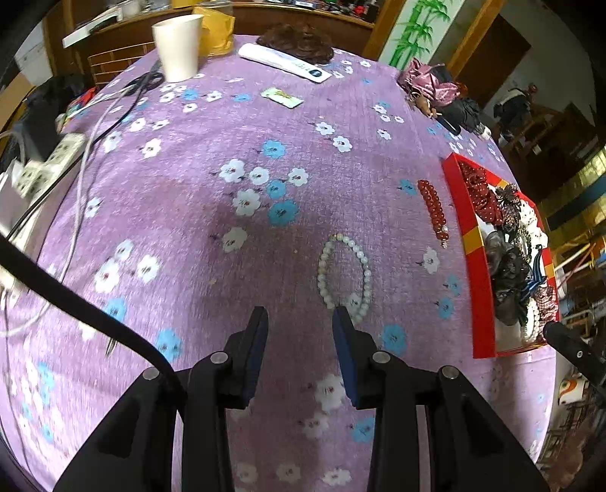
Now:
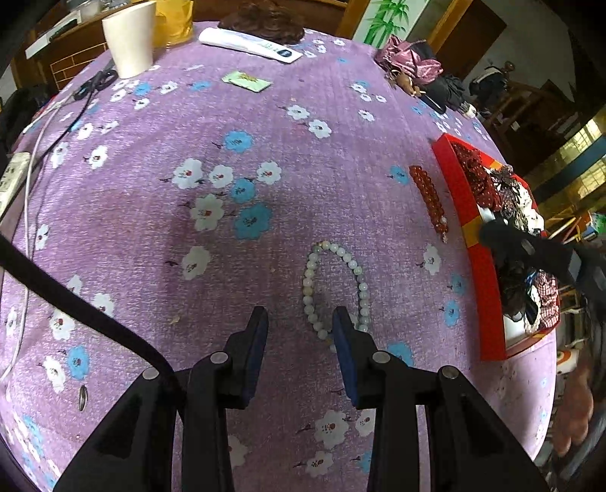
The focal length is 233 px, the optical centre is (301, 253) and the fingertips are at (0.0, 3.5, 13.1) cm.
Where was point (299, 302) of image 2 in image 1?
[314, 278]
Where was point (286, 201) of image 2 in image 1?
[310, 200]
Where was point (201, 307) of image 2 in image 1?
[235, 273]
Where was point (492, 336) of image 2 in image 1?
[485, 336]
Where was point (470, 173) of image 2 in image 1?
[473, 189]
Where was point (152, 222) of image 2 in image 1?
[201, 204]
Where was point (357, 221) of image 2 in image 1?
[367, 222]
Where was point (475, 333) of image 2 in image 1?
[468, 330]
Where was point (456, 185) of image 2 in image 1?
[460, 199]
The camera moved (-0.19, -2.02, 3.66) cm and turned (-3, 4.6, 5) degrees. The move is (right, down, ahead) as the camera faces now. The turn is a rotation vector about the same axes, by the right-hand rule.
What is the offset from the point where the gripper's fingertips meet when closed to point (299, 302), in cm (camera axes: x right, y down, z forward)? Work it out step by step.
Match in image 1: (314, 278)
Lens distortion: small
With the camera's turn undone = (314, 278) rotated by (3, -4.6, -5) degrees = (297, 265)
Shift in y = 265 − 302 = -37 px
Pixels from centre = 265 − 253 = 12 px
Depth = (focal length × move down − pixels from centre × move ahead) / shift = (233 × (-2.02) − 12 × 3.66) / (-37) = (-470.66 − 43.92) / (-37) = -514.58 / (-37) = 13.9 cm
Right of the camera = (x − centre x) × depth / focal length = (299 − 301) × 13.9 / 233 = -0.1 cm
Down from the camera = (y − centre y) × depth / focal length = (302 − 253) × 13.9 / 233 = 2.9 cm
From the fingertips = (right, down, depth) − fingertips = (-0.1, 2.9, 13.9) − (0.0, 3.5, 13.1) = (-0.1, -0.6, 0.8) cm
Between the fingers? maybe
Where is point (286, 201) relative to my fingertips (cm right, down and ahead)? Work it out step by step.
Match in image 1: (310, 200)
Lens distortion: small
With the camera's turn undone = (310, 200) rotated by (3, -4.6, -5) degrees = (286, 187)
Shift in y = 187 − 201 = -14 px
Pixels from centre = 187 − 253 = -66 px
Depth = (focal length × move down − pixels from centre × move ahead) / shift = (233 × (-2.02) − (-66) × 3.66) / (-14) = (-470.66 − (-241.56)) / (-14) = -229.1 / (-14) = 16.4 cm
Right of the camera = (x − centre x) × depth / focal length = (286 − 301) × 16.4 / 233 = -1.1 cm
Down from the camera = (y − centre y) × depth / focal length = (201 − 253) × 16.4 / 233 = -3.7 cm
From the fingertips = (right, down, depth) − fingertips = (-1.1, -3.7, 16.4) − (0.0, 3.5, 13.1) = (-1.1, -7.2, 3.3) cm
Between the fingers? no
